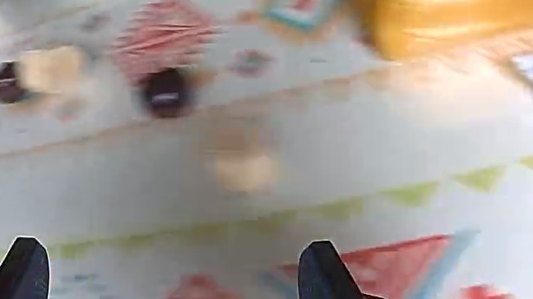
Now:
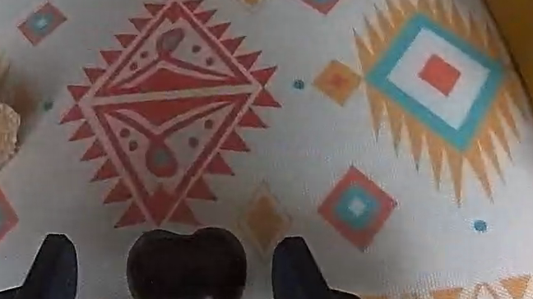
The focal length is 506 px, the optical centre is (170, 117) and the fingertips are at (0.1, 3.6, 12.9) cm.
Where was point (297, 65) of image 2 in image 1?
[225, 15]
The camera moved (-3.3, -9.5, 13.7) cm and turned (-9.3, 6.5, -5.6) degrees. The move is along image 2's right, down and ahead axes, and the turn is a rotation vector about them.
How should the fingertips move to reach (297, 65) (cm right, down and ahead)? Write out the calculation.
Match in image 1: (225, 15)
Lens distortion: small
Without the rotation = (225, 15) rotated by (9.3, -6.5, 5.6) degrees = (183, -70)
Disparity in y = -70 - 65 = -135 px
Pixels from centre = -70 - 117 = -187 px
Depth = (focal length · move down - pixels from centre · move ahead) / disparity = (506 · (-9.5) - (-187) · 13.7) / (-135) = (-4807 - (-2561.9)) / (-135) = -2245.1 / (-135) = 16.6 cm
Right of the camera = (x - centre x) · depth / focal length = (297 - 170) · 16.6 / 506 = 4.2 cm
Down from the camera = (y - centre y) · depth / focal length = (65 - 117) · 16.6 / 506 = -1.7 cm
From the fingertips = (right, down, depth) - fingertips = (4.2, -1.7, 16.6) - (0.1, 3.6, 12.9) = (4.1, -5.3, 3.7) cm
Between the fingers? no
